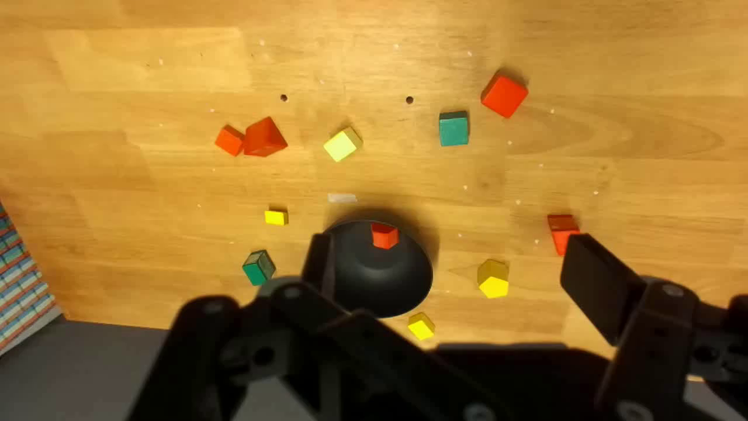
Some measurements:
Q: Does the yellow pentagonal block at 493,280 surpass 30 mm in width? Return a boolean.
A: true
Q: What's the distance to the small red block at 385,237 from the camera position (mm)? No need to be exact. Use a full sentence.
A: As far as I can tell, the small red block at 385,237 is 578 mm from the camera.
